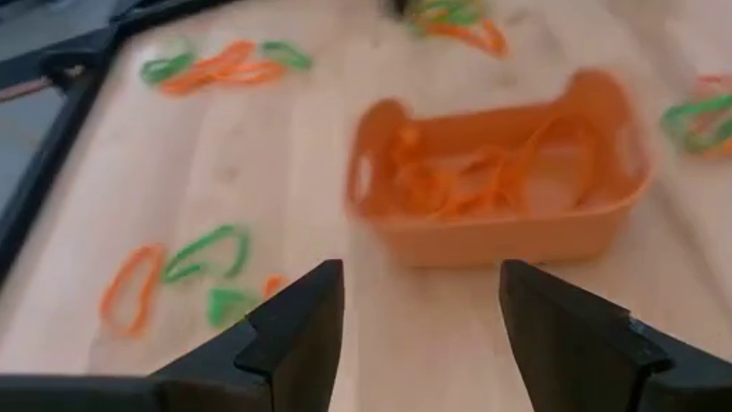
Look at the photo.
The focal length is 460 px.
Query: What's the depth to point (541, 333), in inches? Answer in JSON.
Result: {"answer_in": 3.3}
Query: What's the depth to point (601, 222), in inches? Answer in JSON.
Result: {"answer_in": 8.2}
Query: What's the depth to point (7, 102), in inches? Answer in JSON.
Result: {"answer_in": 108.7}
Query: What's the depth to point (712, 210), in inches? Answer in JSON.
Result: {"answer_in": 9.6}
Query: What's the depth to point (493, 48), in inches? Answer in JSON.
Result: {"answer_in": 15.1}
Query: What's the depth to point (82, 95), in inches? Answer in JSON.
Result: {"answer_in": 21.0}
